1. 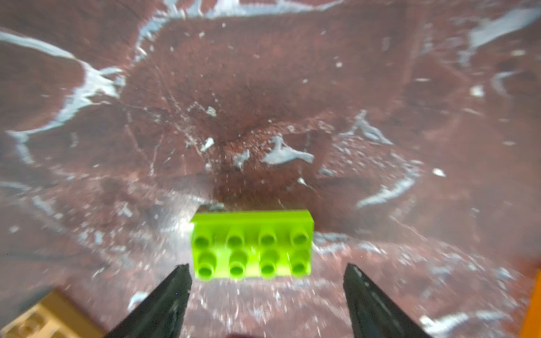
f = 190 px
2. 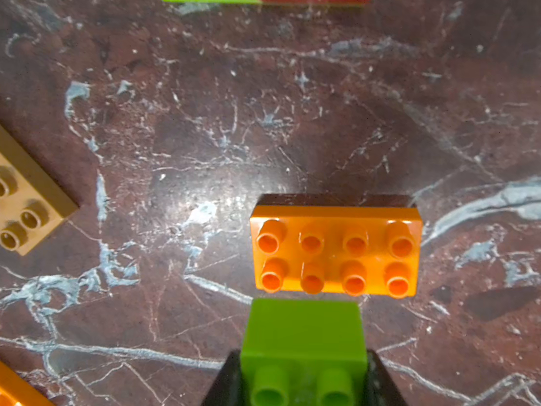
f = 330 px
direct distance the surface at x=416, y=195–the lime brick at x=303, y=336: 67 mm
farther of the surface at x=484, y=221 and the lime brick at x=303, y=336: the surface at x=484, y=221
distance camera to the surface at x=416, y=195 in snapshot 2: 121 mm
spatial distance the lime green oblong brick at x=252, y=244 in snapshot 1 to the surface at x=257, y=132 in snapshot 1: 53 mm
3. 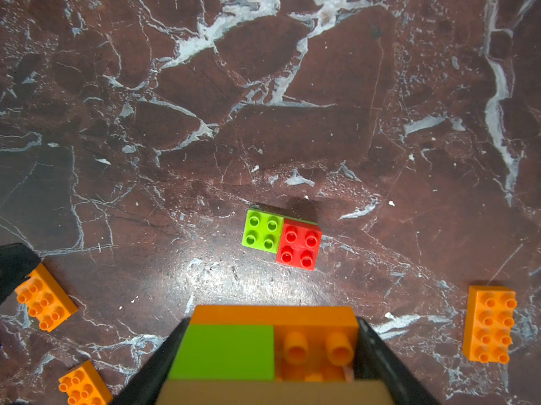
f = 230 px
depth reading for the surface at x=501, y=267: 205 mm
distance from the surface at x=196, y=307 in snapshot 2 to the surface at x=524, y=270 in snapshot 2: 143 mm
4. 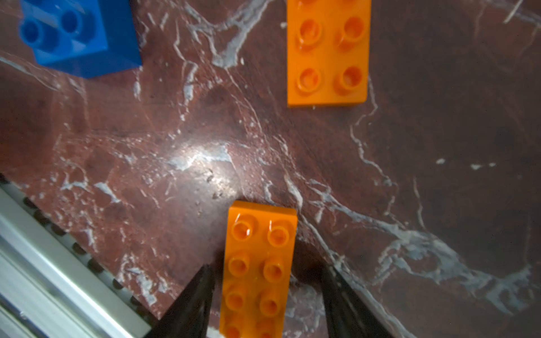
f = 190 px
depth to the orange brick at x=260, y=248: 88 mm
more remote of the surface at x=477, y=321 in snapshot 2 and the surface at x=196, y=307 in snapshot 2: the surface at x=196, y=307 in snapshot 2
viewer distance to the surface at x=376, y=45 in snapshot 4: 82 mm
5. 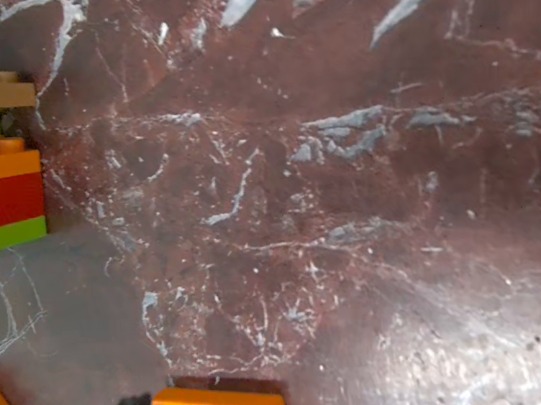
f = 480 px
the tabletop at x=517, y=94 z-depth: 111 mm
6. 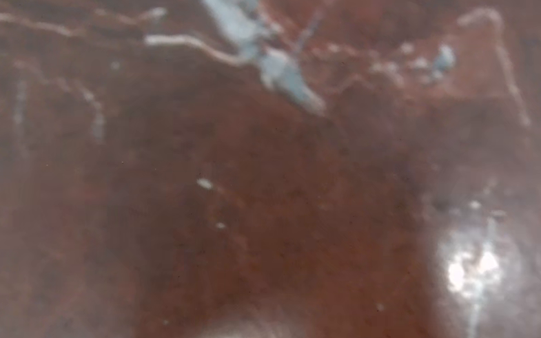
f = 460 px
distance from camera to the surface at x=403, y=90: 74 mm
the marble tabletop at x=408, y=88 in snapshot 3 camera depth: 189 mm
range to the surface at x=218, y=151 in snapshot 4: 94 mm
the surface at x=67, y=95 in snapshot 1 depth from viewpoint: 89 mm
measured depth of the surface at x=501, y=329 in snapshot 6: 82 mm
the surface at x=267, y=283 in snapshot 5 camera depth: 179 mm
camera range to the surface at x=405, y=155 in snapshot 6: 76 mm
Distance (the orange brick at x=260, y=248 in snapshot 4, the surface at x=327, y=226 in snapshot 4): 35 mm
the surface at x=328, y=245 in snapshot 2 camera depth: 125 mm
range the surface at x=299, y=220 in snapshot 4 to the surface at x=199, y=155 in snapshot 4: 58 mm
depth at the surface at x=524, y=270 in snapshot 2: 124 mm
